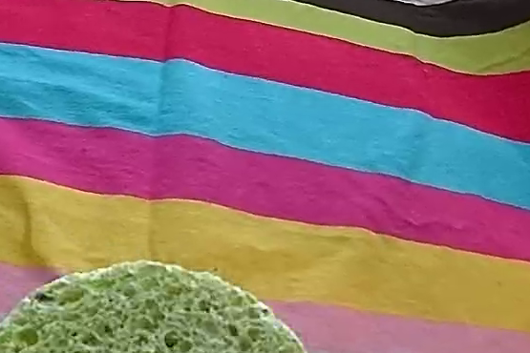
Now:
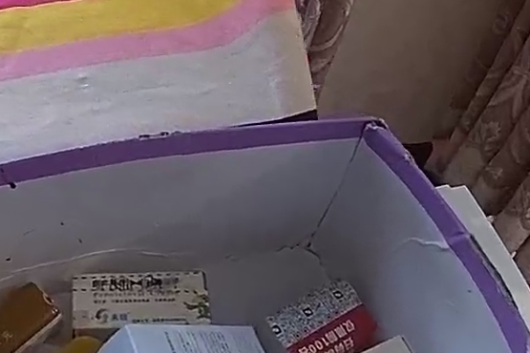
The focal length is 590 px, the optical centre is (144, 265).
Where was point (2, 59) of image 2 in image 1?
out of view
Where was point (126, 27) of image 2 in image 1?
out of view
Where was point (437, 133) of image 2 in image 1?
out of view
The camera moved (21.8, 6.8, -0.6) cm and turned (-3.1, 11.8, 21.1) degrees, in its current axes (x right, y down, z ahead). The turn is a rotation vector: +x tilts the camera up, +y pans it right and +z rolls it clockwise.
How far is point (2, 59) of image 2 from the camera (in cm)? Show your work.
In image 1: out of view, so can't triangulate
Depth by eye ≈ 29.1 cm
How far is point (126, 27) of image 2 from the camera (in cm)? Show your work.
In image 1: out of view, so can't triangulate
Depth by eye ≈ 31.3 cm
